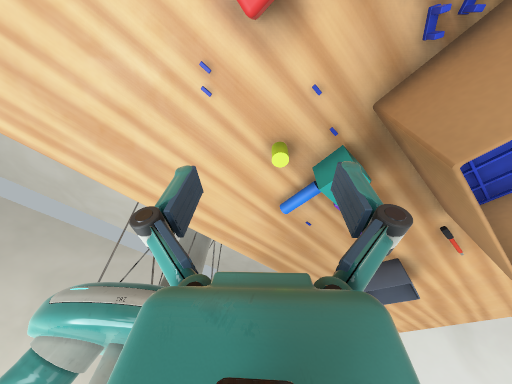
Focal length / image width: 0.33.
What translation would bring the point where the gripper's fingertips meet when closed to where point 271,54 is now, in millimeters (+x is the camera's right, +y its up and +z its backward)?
(11, 142, -72)

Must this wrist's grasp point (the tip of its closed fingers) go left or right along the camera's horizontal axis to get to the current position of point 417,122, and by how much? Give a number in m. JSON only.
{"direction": "right", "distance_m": 0.141}

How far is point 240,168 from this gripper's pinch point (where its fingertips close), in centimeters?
18.0

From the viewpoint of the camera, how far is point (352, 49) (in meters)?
0.20

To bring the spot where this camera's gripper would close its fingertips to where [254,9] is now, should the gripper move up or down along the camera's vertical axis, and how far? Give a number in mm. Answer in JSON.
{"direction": "up", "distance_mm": 132}

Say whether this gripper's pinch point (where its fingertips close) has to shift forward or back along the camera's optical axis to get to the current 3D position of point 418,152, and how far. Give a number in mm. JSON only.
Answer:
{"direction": "forward", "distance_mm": 53}

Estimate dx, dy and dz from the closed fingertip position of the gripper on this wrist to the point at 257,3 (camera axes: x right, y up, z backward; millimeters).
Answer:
(-5, 134, -8)

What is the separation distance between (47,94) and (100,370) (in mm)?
596

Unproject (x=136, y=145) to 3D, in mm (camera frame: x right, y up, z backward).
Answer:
(-186, 72, -292)

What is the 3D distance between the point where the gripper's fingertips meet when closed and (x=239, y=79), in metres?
0.16

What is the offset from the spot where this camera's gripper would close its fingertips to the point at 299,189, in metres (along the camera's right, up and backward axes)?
(0.071, -0.006, -0.197)

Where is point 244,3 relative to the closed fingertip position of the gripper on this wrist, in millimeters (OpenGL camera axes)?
(-15, 134, -8)

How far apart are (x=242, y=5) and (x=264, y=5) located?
0.057 feet

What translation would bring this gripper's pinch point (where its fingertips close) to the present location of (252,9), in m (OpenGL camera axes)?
(-0.009, 0.131, -0.010)

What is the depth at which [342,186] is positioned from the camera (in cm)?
11.7

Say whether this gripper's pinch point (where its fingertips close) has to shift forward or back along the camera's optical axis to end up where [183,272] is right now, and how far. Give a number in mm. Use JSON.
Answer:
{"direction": "back", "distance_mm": 57}

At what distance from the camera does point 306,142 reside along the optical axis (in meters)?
0.27

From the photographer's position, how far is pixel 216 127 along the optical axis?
0.27m

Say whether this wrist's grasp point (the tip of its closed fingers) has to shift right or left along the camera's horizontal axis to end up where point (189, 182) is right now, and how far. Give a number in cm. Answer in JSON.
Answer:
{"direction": "left", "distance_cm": 4.9}
